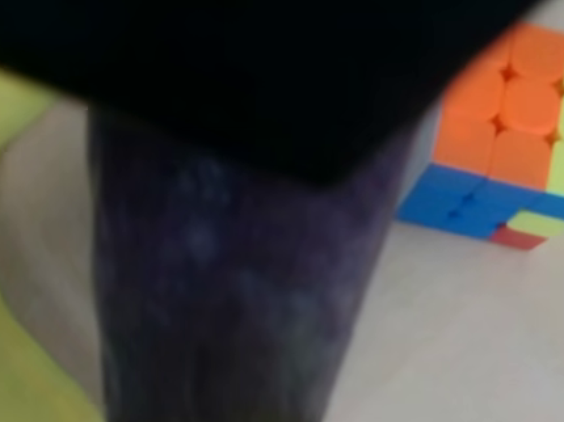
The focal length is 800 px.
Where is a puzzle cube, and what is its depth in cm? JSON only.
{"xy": [508, 167], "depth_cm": 24.8}
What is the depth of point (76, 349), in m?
0.279
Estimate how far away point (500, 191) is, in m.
0.254
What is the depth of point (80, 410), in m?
0.249
